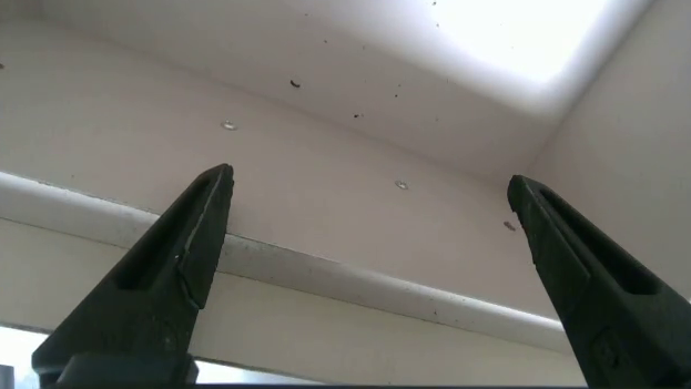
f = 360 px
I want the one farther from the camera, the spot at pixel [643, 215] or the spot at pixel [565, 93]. The spot at pixel [565, 93]
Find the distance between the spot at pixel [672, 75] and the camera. Roughly 180 mm
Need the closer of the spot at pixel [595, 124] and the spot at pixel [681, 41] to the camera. The spot at pixel [681, 41]
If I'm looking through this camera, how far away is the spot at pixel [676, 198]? Roughly 164 mm
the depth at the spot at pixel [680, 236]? Roughly 158 mm
